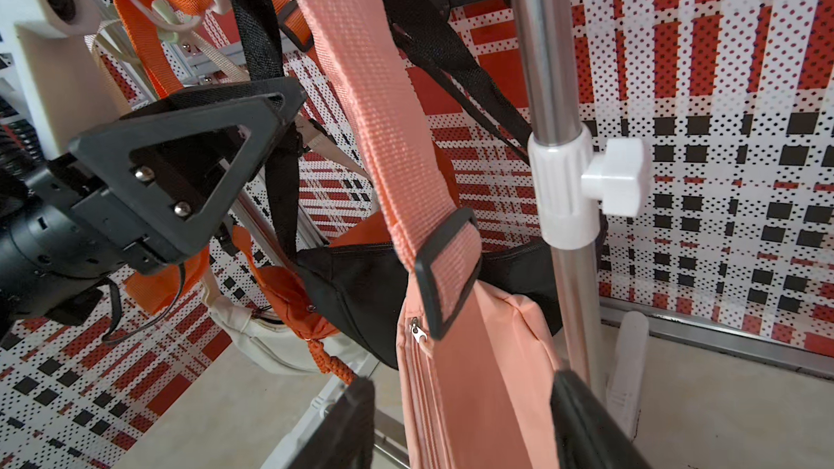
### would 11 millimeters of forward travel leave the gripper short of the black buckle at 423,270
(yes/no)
Yes.

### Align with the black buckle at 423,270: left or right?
Left.

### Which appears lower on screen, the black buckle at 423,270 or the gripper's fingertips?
The gripper's fingertips.

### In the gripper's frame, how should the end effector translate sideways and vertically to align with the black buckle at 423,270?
12 millimeters left, then 23 millimeters up.

